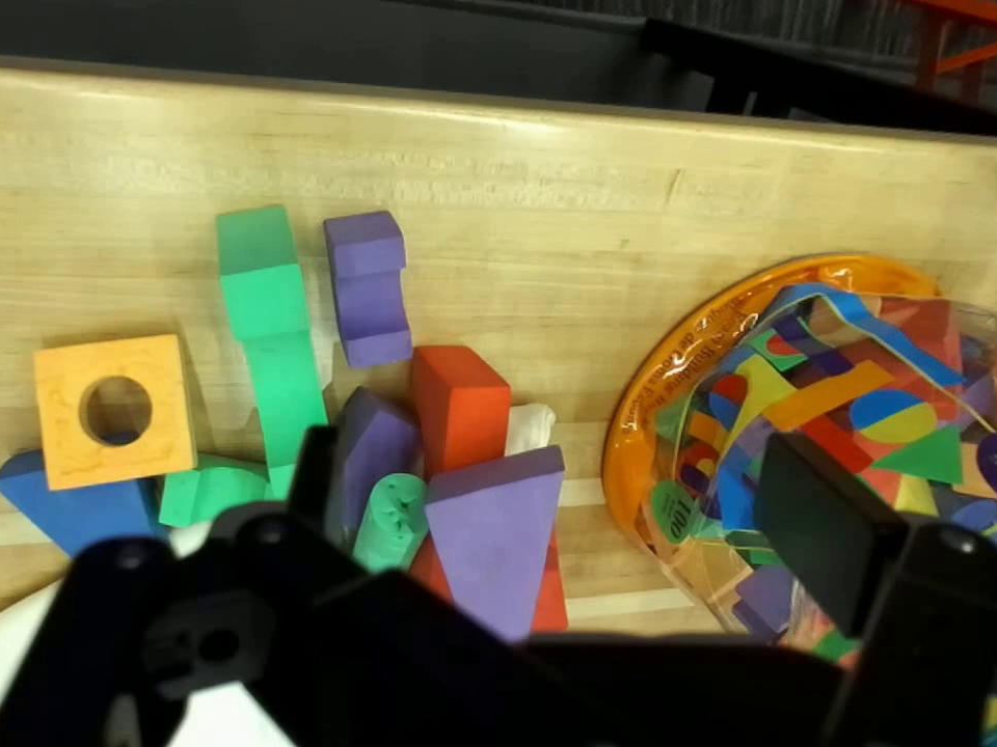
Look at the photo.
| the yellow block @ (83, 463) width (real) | 75 mm |
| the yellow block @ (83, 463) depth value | 400 mm |
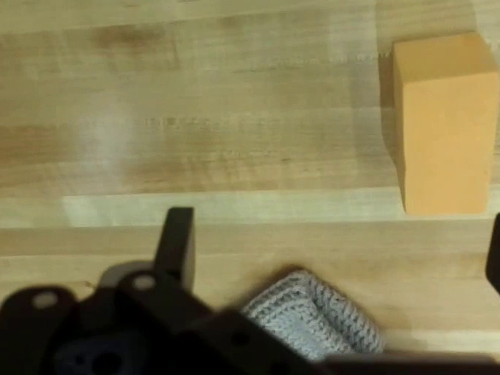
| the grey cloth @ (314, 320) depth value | 319 mm |
